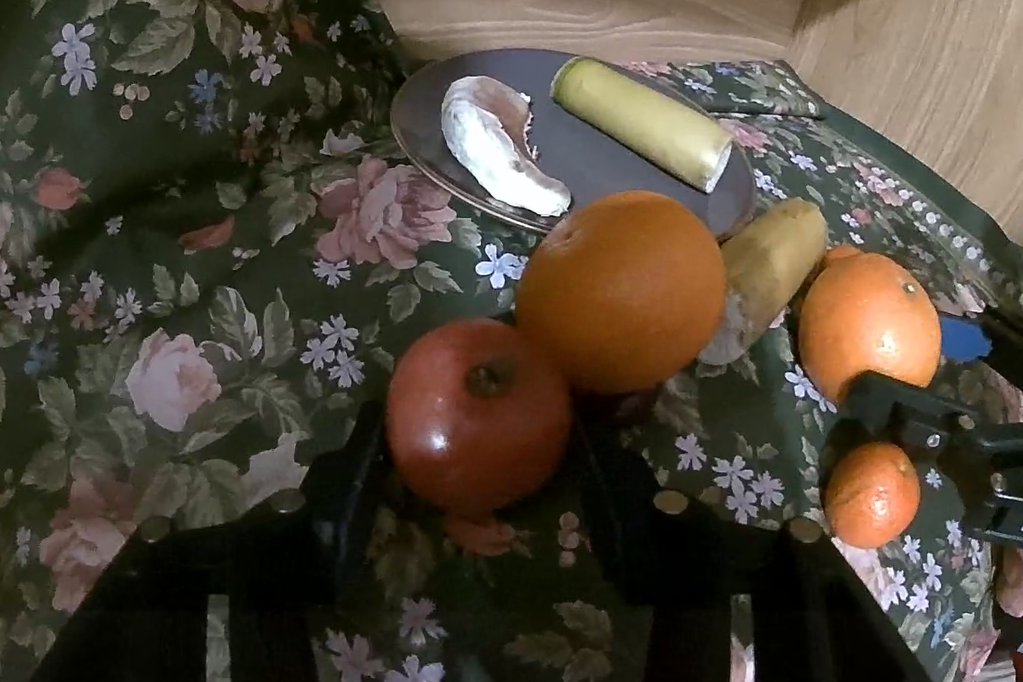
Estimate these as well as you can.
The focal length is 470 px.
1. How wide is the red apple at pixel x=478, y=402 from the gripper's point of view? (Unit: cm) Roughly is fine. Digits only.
4
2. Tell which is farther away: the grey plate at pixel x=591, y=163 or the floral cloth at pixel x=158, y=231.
grey plate
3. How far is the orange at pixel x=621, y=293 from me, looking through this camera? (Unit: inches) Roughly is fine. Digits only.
4
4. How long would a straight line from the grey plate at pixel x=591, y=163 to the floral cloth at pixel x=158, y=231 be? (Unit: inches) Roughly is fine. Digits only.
8
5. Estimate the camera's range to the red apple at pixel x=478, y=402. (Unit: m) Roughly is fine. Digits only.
0.10
